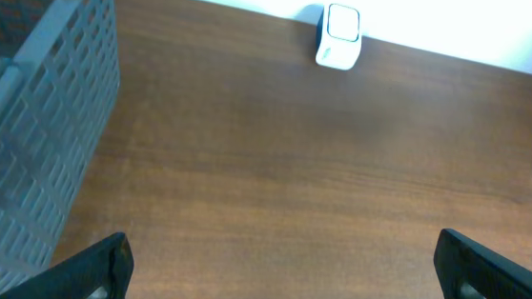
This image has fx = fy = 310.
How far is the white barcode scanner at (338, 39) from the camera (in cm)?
66.9
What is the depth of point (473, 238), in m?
0.562
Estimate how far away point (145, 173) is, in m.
0.470
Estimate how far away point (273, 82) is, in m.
0.629
